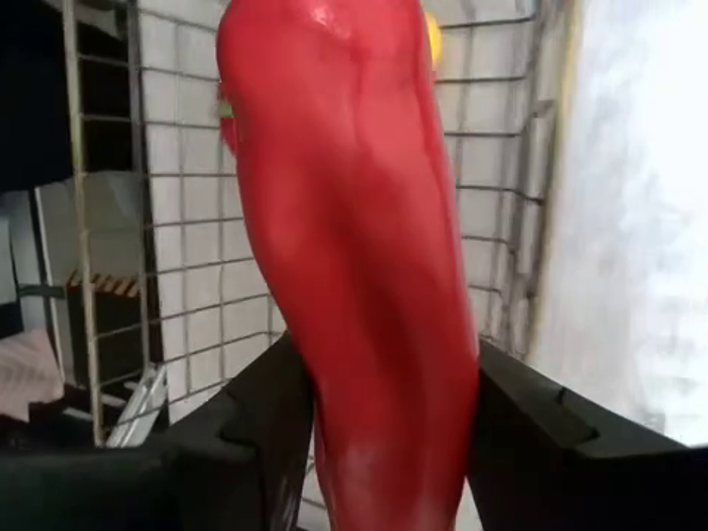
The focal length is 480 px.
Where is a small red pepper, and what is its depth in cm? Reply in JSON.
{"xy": [323, 61], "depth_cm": 6.5}
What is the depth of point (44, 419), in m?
0.51
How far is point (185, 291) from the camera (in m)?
0.39
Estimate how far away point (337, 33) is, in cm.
6.4
